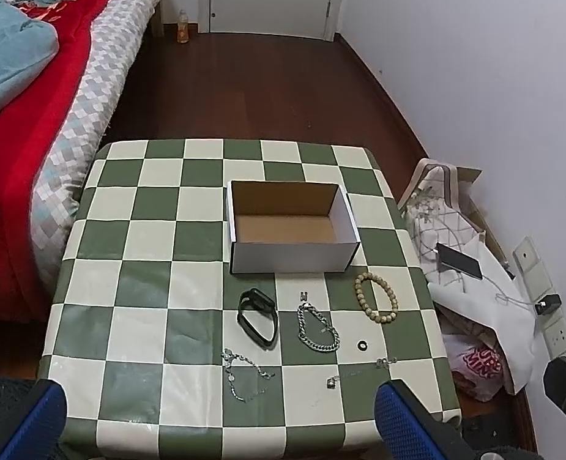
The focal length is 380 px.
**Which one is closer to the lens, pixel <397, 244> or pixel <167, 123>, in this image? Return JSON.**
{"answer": "pixel <397, 244>"}

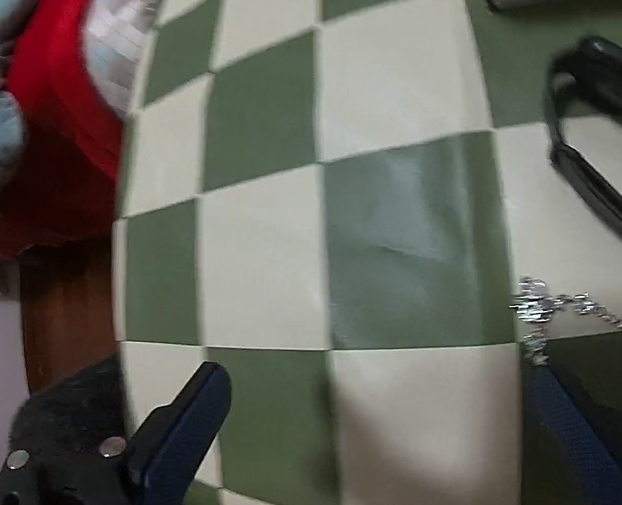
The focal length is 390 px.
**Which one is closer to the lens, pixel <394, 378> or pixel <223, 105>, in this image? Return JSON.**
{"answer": "pixel <394, 378>"}

